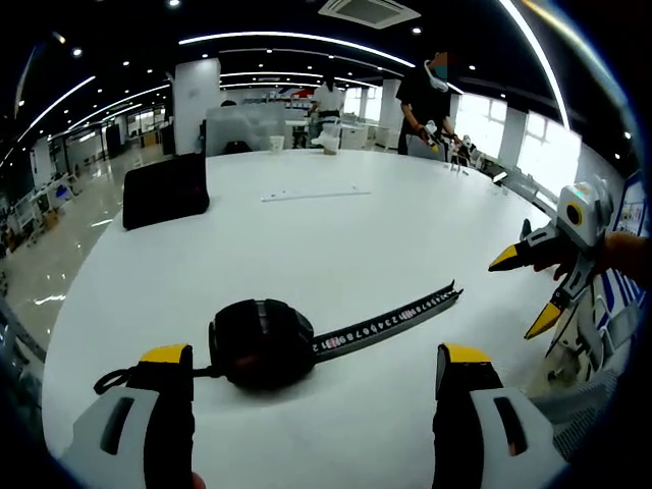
Q1. What is the distance between the camera and the point at (258, 226)? I need it in cm.
A1. 40.7

Q2. Is the point at (177, 303) at less than 10 cm from the camera? Answer yes or no.
A2. no

Q3. please estimate depth for the point at (484, 123)
I need it in cm.
A3. 362.2

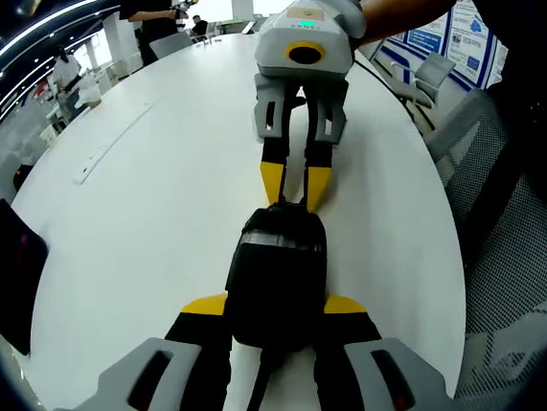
Q4. What is the distance between the camera and the point at (137, 300)? I need it in cm.
A4. 15.1

Q5. Is the point at (370, 244) at less than 28 cm from the camera? Answer yes or no.
A5. yes

Q6. please estimate depth for the point at (147, 196)
I need it in cm.
A6. 22.4

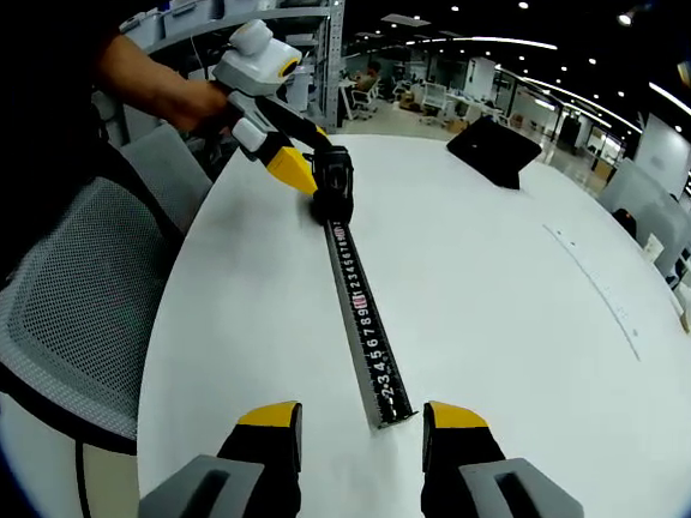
Q7. What is the distance between the camera and the point at (535, 438)? I need it in cm.
A7. 12.3

Q8. Is the point at (286, 423) at less than 5 cm from the camera? Answer yes or no.
A8. no

Q9. please estimate depth for the point at (575, 335)
I need it in cm.
A9. 19.2

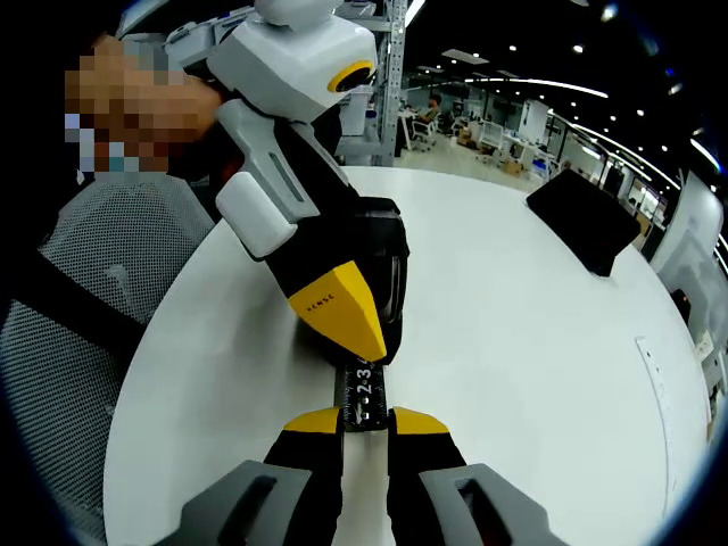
Q10. What is the distance between the camera and the point at (356, 428)? I need it in cm.
A10. 11.3

Q11. Is the point at (479, 407) at less than 10 cm from the camera? Answer yes or no.
A11. no

Q12. please estimate depth for the point at (536, 150)
I need it in cm.
A12. 288.4

